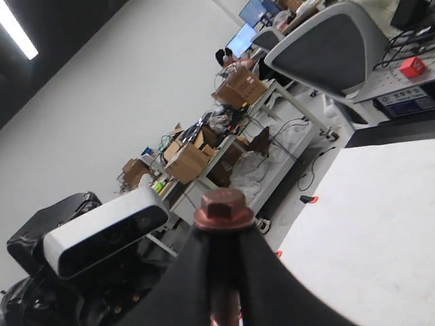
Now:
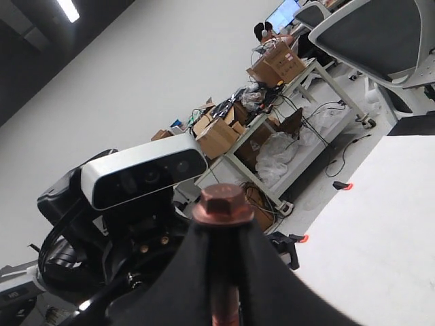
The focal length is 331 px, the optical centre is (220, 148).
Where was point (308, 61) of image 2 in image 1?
[269, 82]
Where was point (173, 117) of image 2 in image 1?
[143, 146]
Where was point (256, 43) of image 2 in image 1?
[219, 68]
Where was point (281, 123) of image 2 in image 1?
[250, 143]
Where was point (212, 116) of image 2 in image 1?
[181, 141]
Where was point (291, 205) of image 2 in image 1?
[268, 222]
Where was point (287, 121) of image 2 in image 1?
[256, 140]
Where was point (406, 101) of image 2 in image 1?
[361, 113]
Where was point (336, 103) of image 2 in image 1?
[300, 120]
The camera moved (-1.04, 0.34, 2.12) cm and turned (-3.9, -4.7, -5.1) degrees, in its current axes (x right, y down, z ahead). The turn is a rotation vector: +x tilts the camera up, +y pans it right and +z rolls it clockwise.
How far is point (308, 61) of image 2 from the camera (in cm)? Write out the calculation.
Match in image 1: (269, 82)
Lens distortion: small
Corrected for the turn = (269, 82) rotated by (3.9, 4.7, 5.1) degrees = (305, 63)
Shift in x = 305 - 308 = -3 px, too small to triangulate
Depth by eye ≈ 243.5 cm
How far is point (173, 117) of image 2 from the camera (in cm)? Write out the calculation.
Match in image 1: (143, 146)
Lens distortion: small
Corrected for the turn = (143, 146) rotated by (3.9, 4.7, 5.1) degrees = (172, 118)
Shift in x = 172 - 173 = -1 px, too small to triangulate
Depth by eye ≈ 373.6 cm
